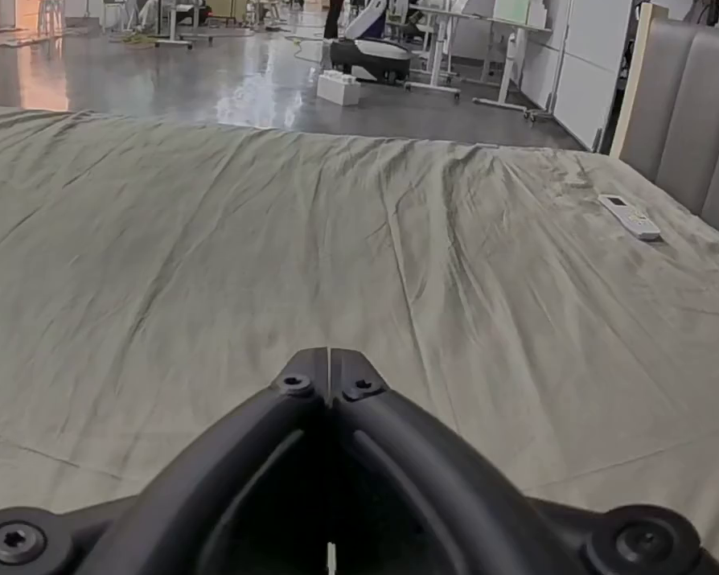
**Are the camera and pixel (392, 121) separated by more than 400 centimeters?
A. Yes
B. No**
B.

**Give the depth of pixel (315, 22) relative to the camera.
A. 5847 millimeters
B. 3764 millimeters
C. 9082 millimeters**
A.

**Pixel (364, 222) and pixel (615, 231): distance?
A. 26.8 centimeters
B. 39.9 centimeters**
B.

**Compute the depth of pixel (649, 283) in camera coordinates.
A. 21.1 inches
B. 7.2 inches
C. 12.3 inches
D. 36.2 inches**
A.

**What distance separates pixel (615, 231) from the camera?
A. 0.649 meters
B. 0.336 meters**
A.

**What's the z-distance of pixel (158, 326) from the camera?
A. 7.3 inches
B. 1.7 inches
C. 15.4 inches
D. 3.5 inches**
C.

